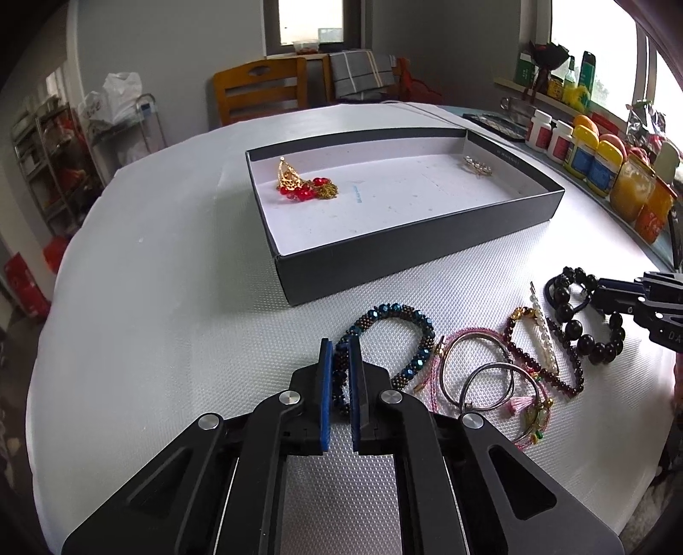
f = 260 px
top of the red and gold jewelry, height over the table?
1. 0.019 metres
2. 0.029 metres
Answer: 1
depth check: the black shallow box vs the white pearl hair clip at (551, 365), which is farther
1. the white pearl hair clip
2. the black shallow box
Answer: 2
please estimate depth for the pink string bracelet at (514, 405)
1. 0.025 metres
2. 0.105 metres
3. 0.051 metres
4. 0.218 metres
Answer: 2
